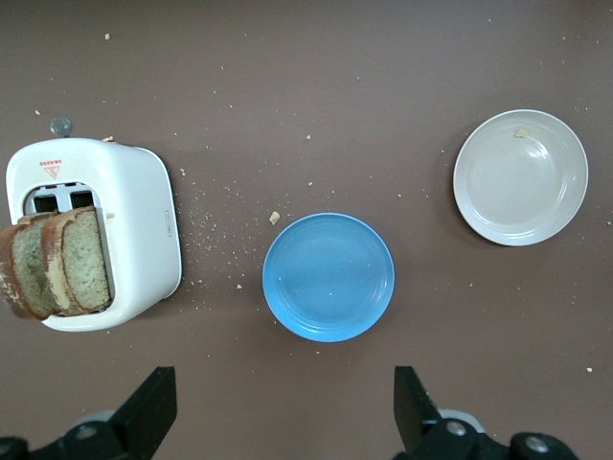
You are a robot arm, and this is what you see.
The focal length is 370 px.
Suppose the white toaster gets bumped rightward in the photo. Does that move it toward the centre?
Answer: yes
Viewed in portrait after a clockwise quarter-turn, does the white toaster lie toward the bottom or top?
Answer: top
